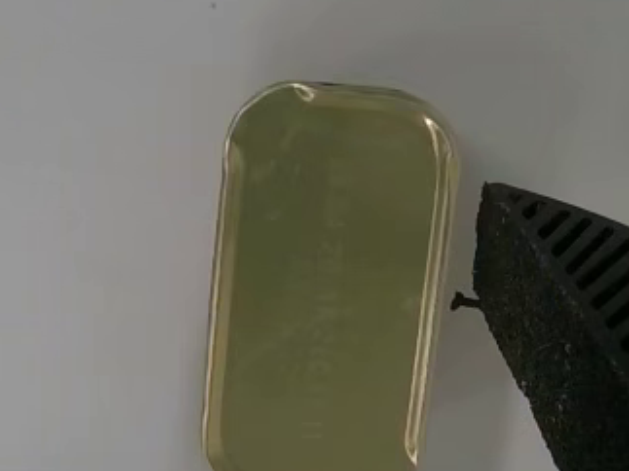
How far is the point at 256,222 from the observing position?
0.553 feet

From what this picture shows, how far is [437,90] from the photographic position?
220 mm

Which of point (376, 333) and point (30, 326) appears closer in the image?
point (376, 333)

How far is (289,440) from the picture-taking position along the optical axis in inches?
6.95

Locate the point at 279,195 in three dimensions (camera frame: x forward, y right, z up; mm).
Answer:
(168, -8, 9)

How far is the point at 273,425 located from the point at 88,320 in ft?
0.267

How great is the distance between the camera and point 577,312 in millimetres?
92

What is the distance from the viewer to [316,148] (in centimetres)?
16.6

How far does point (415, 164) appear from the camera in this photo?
0.166 meters

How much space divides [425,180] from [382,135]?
13mm

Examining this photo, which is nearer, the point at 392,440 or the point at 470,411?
the point at 392,440

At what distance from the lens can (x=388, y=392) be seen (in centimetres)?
17.5

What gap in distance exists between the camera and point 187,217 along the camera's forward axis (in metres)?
0.226

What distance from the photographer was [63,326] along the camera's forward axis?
229 millimetres

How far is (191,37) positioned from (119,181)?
47 mm

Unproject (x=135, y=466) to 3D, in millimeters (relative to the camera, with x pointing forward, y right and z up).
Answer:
(234, -55, -71)

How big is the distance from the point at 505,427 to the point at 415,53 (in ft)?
0.371

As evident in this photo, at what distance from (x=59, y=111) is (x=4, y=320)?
0.066m

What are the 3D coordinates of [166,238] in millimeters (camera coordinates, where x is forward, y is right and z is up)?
(226, -44, -1)

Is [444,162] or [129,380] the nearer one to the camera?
[444,162]

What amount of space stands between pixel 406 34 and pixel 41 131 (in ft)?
0.362
